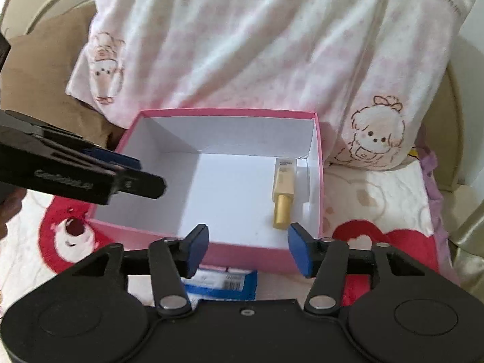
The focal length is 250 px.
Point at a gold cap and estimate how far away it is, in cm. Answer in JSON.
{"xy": [283, 212], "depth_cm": 34.6}
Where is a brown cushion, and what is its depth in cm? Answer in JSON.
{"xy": [47, 73], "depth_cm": 43.3}
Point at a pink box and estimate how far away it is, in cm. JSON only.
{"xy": [223, 112], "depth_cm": 36.3}
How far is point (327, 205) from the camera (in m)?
0.37
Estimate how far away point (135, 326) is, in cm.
4.7
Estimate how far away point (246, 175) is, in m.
0.42
